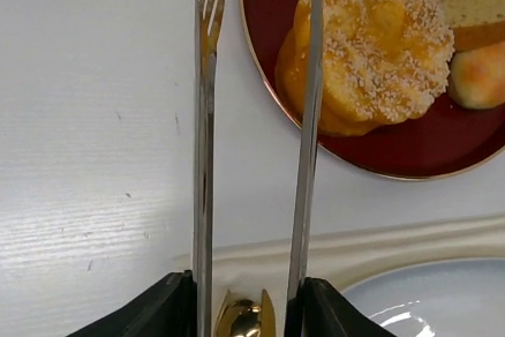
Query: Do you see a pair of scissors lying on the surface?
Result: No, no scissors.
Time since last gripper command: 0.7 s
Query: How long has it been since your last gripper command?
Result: It has been 0.7 seconds since my last gripper command.
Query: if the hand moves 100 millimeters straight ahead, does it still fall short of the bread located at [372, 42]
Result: yes
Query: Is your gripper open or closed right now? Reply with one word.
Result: Open
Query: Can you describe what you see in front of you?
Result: I see a pale surface with a dark red, gold-rimmed plate in the upper right, holding a golden, bun-like item with pale flakes on top and other bread-like pieces. Below it are a cream-coloured cloth-like strip and part of a pale, glossy dish. Two long metallic fingers reach up through the view, with dark parts and a shiny gold-coloured object near their base.
